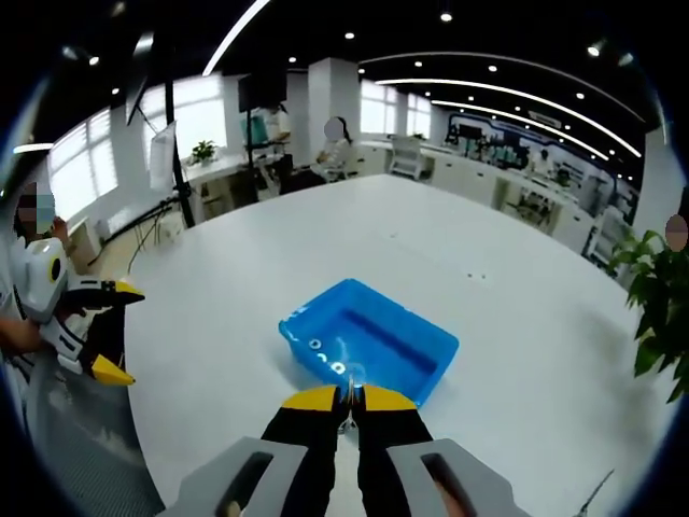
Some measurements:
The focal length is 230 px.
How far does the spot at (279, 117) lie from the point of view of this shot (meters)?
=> 1.90 meters
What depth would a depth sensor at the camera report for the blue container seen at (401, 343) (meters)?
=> 0.27 meters
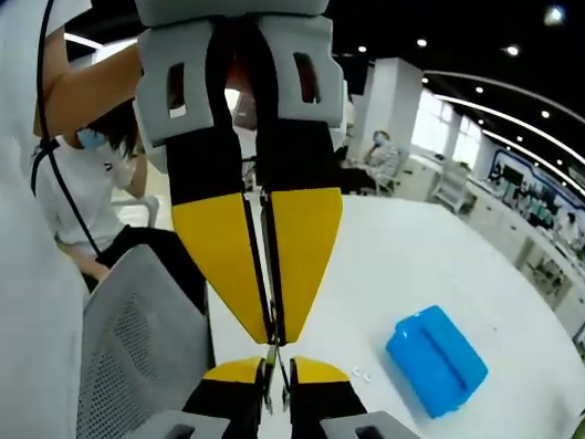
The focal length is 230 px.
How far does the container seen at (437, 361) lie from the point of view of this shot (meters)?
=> 0.28 meters
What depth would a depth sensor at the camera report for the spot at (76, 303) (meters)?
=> 0.12 meters
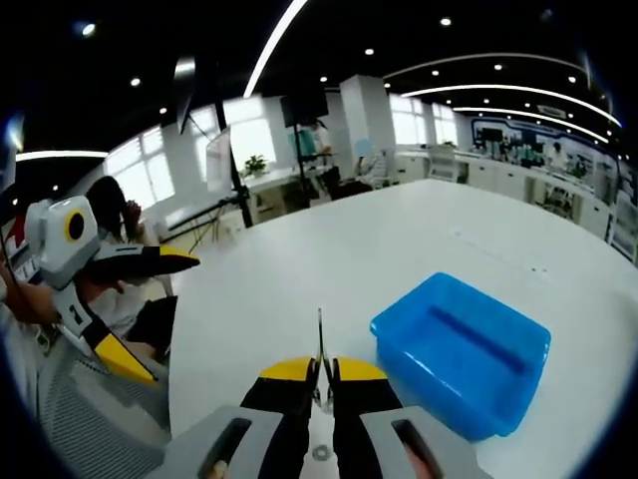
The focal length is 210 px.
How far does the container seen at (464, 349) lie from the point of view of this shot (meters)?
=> 0.18 meters
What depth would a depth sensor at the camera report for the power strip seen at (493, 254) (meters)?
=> 0.31 meters
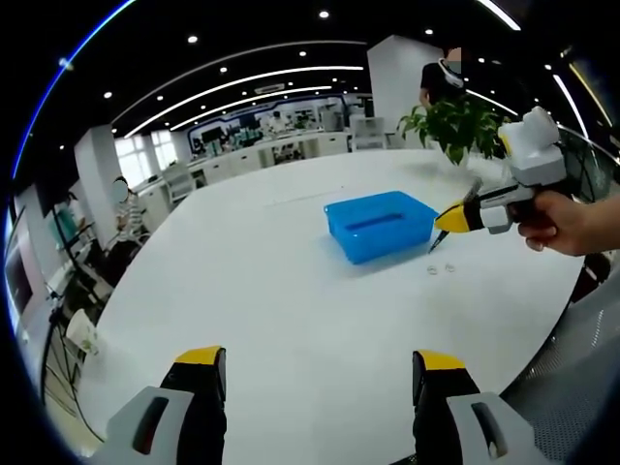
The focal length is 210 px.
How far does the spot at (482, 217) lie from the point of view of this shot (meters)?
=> 0.16 meters
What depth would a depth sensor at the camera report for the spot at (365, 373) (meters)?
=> 0.17 meters
